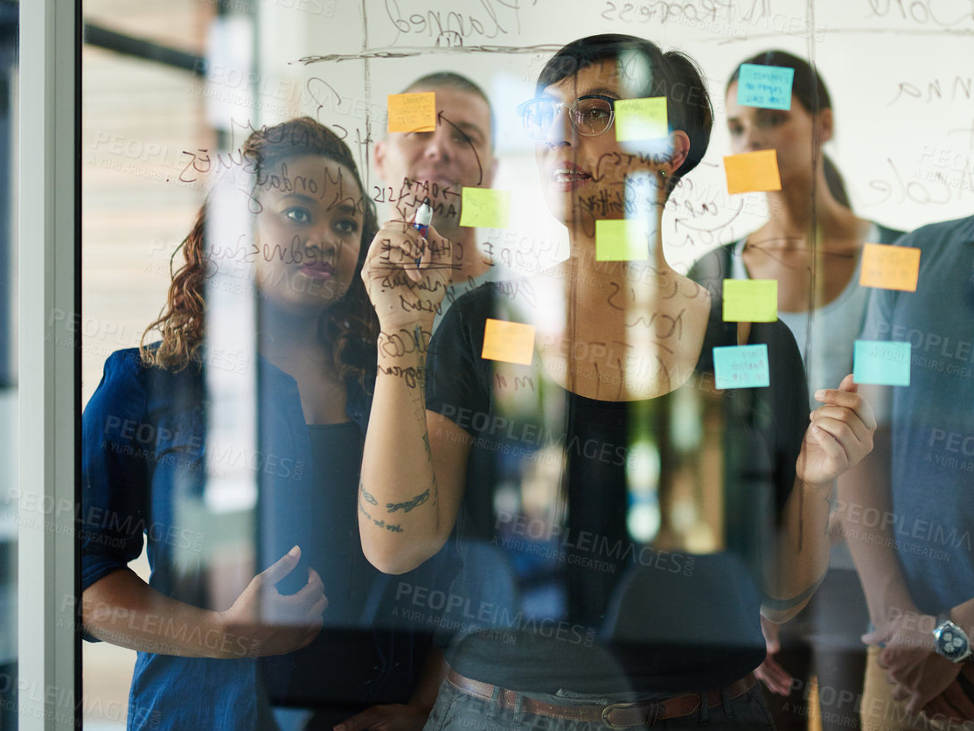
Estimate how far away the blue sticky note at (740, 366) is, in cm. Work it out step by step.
Opposite edges: (713, 366), (768, 366)
Actual span ≈ 9.4 cm
Apparent span = 768 - 713 = 55 px
Focal length ≈ 920 px
Distance from the camera = focal length * actual span / apparent span = 920 * 9.4 / 55 = 157.2 cm
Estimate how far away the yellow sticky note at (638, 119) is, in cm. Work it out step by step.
Opposite edges: (614, 119), (667, 119)
Actual span ≈ 9.2 cm
Apparent span = 667 - 614 = 53 px
Distance from the camera = focal length * actual span / apparent span = 920 * 9.2 / 53 = 159.7 cm
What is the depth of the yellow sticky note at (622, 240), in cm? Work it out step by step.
Opposite edges: (595, 240), (647, 240)
Actual span ≈ 9.2 cm
Apparent span = 647 - 595 = 52 px
Distance from the camera = focal length * actual span / apparent span = 920 * 9.2 / 52 = 162.8 cm
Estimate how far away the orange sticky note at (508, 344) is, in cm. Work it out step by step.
Opposite edges: (483, 337), (534, 346)
Actual span ≈ 9.2 cm
Apparent span = sqrt((534 - 483)^2 + (346 - 337)^2) = 52 px
Distance from the camera = focal length * actual span / apparent span = 920 * 9.2 / 52 = 162.8 cm
